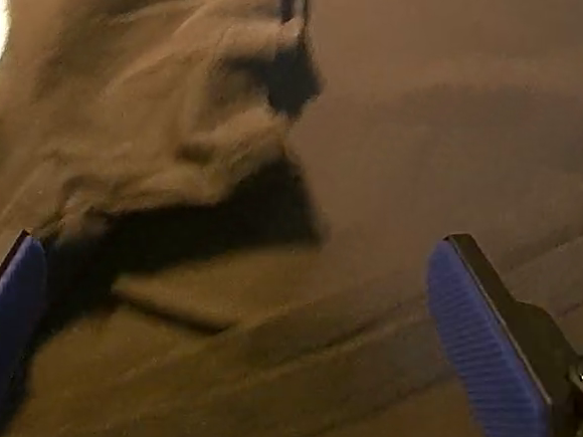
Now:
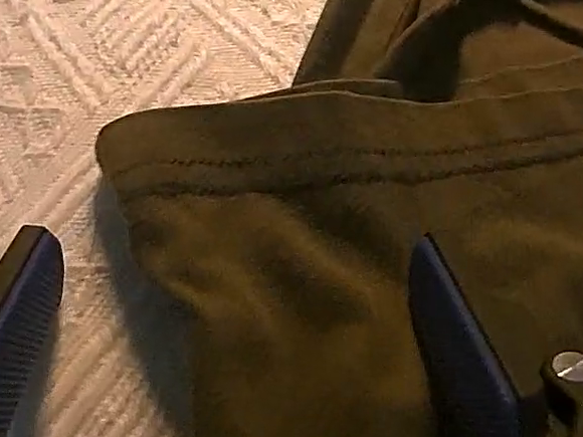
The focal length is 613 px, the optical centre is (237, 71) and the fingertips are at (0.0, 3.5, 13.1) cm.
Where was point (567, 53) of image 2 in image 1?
[168, 350]
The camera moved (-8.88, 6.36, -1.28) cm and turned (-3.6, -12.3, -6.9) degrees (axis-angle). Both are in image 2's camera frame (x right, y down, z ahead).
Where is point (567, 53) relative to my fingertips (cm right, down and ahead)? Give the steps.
Match in image 1: (168, 350)
Lens distortion: too large to triangulate
Depth by eye ≈ 15.6 cm
Right of the camera ≈ 9.4 cm
Down from the camera ≈ -0.5 cm
Offset = (right, down, depth) - fingertips = (9.4, -0.5, 15.6) - (0.0, 3.5, 13.1) = (9.4, -4.0, 2.5) cm
Would closing now pinch that exact spot? no
